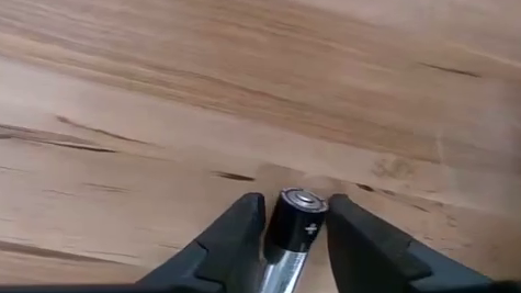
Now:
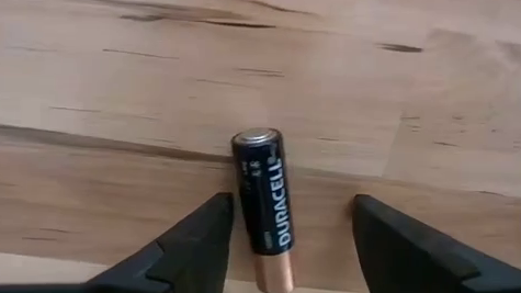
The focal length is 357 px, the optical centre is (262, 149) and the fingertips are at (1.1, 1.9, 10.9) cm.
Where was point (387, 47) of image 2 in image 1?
[222, 175]
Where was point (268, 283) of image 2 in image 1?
out of view
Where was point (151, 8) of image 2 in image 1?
[0, 128]
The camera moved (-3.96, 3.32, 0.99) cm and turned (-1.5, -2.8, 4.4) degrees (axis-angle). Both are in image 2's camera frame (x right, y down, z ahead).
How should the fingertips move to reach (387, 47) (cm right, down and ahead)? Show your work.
In image 1: (222, 175)
Lens distortion: small
With the camera's turn undone = (222, 175) rotated by (1.5, 2.8, -4.4) degrees = (241, 168)
Parallax in x = 241 - 387 = -146 px
Pixels from centre = 241 - 262 = -21 px
Depth = (focal length * move right - pixels from centre * move ahead) / parallax = (357 * (-3.96) - (-21) * 0.99) / (-146) = (-1413.72 - (-20.79)) / (-146) = -1392.93 / (-146) = 9.5 cm
Right of the camera = (x - centre x) * depth / focal length = (387 - 262) * 9.5 / 357 = 3.3 cm
Down from the camera = (y - centre y) * depth / focal length = (47 - 149) * 9.5 / 357 = -2.7 cm
Offset = (right, down, depth) - fingertips = (3.3, -2.7, 9.5) - (1.1, 1.9, 10.9) = (2.2, -4.6, -1.4) cm
Is that point where the fingertips would close? no
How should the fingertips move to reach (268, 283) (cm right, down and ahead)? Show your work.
In image 1: out of view, so can't triangulate
Depth ≈ 10.7 cm
Right of the camera = (x - centre x) * depth / focal length = (268 - 262) * 10.7 / 357 = 0.2 cm
Down from the camera = (y - centre y) * depth / focal length = (283 - 149) * 10.7 / 357 = 4.0 cm
Offset = (right, down, depth) - fingertips = (0.2, 4.0, 10.7) - (1.1, 1.9, 10.9) = (-0.9, 2.1, -0.2) cm
Is that point where the fingertips would close? no
